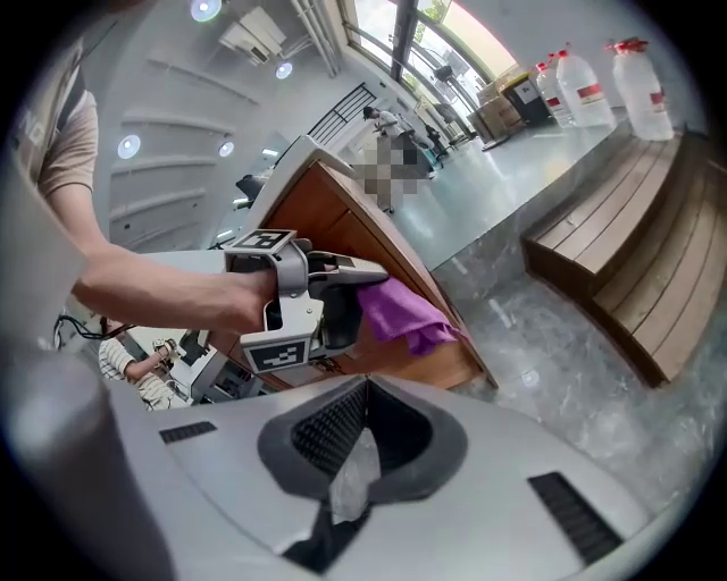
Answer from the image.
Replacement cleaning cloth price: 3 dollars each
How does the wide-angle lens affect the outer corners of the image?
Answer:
The outer corners are darkened to black by the circular edge of the lens's view.
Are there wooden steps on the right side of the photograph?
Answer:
Yes, wooden steps are visible on the right side.
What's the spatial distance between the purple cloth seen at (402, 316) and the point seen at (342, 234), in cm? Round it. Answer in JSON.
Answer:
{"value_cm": 14}
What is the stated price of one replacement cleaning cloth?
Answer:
The stated price of one replacement cleaning cloth is 3 dollars.
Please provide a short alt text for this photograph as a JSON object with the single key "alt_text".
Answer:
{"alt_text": "Fisheye view of an indoor workspace in which an arm with a hand-held gripper device reaches toward a purple cloth on a brown wooden surface."}
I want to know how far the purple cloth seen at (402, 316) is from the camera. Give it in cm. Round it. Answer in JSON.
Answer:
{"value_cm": 20}
